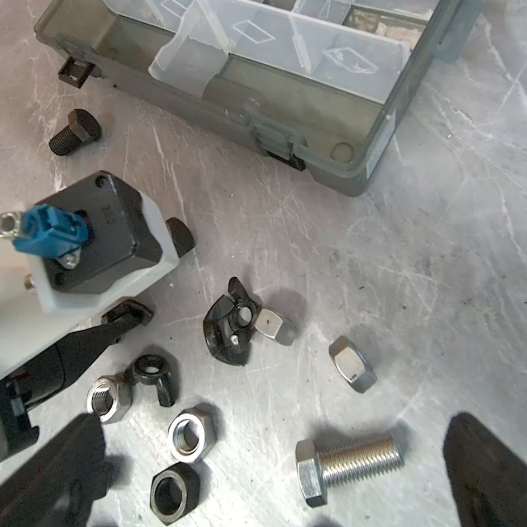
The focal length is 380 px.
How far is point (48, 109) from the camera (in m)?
0.351
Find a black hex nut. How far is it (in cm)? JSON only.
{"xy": [174, 485], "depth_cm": 21.3}
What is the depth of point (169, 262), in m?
0.148
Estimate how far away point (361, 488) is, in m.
0.187
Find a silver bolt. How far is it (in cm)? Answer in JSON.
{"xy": [357, 461], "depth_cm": 17.8}
